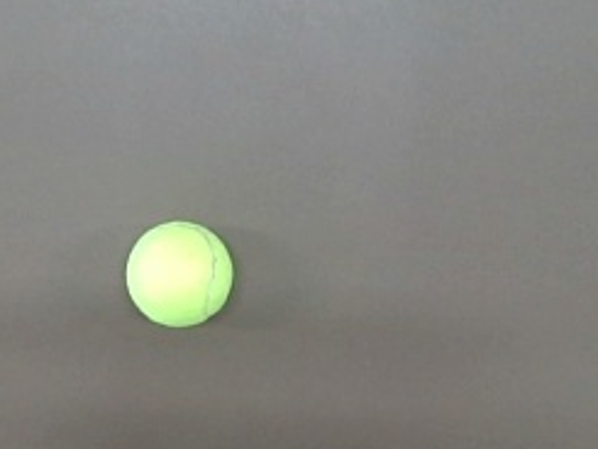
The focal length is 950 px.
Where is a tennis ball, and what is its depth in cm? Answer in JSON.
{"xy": [176, 267], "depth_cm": 57.0}
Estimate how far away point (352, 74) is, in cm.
60.7
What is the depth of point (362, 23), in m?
0.601
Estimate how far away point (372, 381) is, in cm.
64.1
